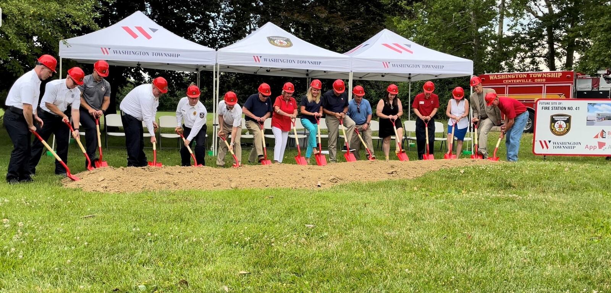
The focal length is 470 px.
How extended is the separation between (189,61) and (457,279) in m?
8.05

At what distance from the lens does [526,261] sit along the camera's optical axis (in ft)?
11.9

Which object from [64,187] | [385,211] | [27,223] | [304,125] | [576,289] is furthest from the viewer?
[304,125]

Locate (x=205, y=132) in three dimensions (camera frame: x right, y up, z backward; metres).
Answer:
(-1.85, 0.26, -8.66)

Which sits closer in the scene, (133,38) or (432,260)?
(432,260)

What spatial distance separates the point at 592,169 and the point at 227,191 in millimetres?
6396

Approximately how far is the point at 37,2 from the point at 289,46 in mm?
5141

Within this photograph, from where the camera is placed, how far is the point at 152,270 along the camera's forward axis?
333cm

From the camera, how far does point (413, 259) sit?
361cm

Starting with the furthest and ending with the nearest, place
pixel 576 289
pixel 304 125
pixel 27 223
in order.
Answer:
pixel 304 125, pixel 27 223, pixel 576 289

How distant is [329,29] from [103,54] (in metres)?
7.84

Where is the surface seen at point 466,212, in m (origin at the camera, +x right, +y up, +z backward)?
(1.81, -0.74, -5.25)

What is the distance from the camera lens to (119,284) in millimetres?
3082

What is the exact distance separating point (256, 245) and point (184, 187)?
9.57 feet

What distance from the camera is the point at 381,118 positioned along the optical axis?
10.2 m

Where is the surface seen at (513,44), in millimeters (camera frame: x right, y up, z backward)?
(12861, 6330, -28984)

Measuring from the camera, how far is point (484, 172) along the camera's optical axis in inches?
295

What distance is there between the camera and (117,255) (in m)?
3.60

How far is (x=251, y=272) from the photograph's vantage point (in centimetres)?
335

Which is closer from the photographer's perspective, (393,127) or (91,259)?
(91,259)

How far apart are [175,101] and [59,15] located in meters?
35.2

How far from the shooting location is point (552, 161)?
34.8 feet

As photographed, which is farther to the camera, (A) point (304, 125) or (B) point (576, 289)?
(A) point (304, 125)
